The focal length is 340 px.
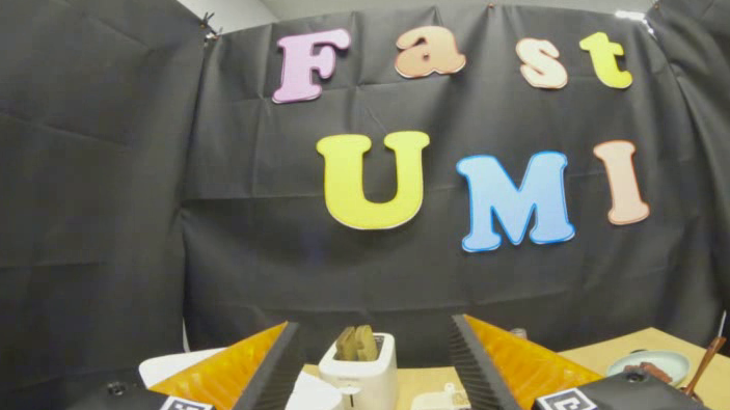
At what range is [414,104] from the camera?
1.025 m

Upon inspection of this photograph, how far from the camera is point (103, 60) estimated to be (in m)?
0.723

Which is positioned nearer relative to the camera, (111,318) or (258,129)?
(111,318)

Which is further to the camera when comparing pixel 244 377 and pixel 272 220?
pixel 272 220

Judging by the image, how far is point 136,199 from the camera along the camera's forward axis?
36.14 inches

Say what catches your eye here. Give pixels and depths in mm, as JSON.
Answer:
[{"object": "white toaster", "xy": [365, 384], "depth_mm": 548}]

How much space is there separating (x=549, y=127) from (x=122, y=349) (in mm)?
1611

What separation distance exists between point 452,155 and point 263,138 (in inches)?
25.28

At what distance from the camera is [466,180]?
3.152ft

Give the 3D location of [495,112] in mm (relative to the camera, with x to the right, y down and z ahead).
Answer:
(424, -331, 971)

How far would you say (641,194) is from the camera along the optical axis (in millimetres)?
798

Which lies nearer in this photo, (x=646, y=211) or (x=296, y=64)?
(x=646, y=211)

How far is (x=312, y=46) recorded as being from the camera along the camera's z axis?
45.02 inches

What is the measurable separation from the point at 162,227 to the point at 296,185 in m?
0.524

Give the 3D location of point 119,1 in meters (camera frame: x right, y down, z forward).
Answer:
(-0.877, -0.785, 0.708)

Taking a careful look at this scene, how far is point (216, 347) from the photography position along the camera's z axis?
99.3 centimetres

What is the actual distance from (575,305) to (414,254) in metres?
0.552

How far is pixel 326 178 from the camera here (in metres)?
1.024
